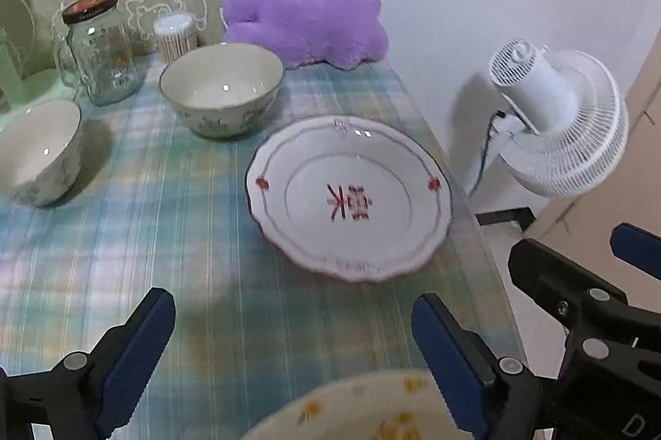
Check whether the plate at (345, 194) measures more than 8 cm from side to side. yep
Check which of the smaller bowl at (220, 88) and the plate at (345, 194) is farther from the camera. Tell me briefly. The farther one is the smaller bowl.
